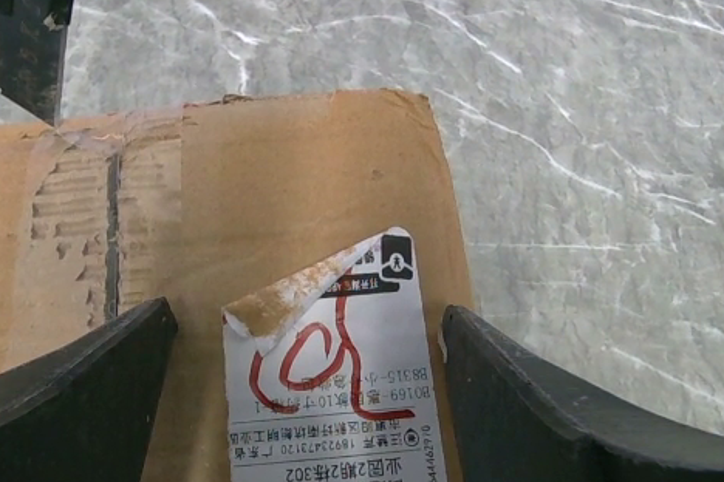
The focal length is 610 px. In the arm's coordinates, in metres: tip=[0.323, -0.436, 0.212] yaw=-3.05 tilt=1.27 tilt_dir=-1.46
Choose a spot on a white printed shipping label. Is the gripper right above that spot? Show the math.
White printed shipping label: at (338, 475)
Spot straight below the gripper: (303, 318)
Error right in the picture ≈ 0.009 m
Error up in the picture ≈ -0.036 m
Picture right, in the arm's axes = (cos(yaw), sin(yaw)) = (cos(-3.05), sin(-3.05)) = (-0.996, -0.091)
Picture up, in the arm's axes = (-sin(yaw), cos(yaw)) = (0.091, -0.996)
Move = error right × picture right + error up × picture up = 0.009 × (-0.996, -0.091) + (-0.036) × (0.091, -0.996) = (-0.012, 0.035) m
Target = tip + move = (0.323, -0.436) + (-0.012, 0.035) = (0.311, -0.401) m
Distance to move = √((-0.012)² + 0.035²) = 0.037 m
Lined up (within 0.02 m)? 0.037 ≥ 0.02, so no
